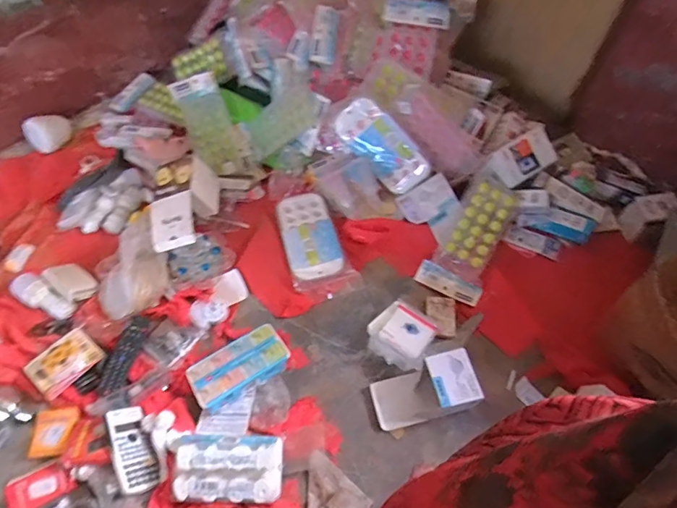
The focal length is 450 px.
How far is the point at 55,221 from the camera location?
1120 millimetres

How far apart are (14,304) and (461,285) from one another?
100.2cm

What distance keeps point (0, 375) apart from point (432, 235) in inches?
38.13

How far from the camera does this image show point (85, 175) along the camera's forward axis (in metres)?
1.199

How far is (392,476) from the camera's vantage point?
82.5cm

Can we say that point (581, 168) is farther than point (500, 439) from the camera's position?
Yes

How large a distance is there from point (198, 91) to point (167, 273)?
1.753ft

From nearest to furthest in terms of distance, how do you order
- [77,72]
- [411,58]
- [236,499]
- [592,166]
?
[236,499] → [411,58] → [592,166] → [77,72]

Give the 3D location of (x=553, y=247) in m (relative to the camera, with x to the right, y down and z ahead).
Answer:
(0.524, -0.015, 1.101)

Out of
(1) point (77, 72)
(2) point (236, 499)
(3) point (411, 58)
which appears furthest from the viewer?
(1) point (77, 72)

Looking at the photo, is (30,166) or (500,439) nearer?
(500,439)

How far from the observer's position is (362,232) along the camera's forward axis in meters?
1.086

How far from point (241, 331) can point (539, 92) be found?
112.3cm

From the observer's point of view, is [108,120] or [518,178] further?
[108,120]

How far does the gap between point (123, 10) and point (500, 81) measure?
43.40 inches

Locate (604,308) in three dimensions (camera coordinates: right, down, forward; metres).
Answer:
(0.656, 0.135, 1.115)

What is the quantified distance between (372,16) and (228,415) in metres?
0.921

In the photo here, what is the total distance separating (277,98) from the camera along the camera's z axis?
1170 millimetres

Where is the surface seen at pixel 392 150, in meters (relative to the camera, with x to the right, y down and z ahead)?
(0.127, -0.244, 1.068)

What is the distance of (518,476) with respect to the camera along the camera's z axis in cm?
19.2

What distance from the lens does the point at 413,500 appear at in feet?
0.843

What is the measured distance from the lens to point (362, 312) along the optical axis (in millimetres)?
1030

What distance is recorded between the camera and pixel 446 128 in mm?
1014
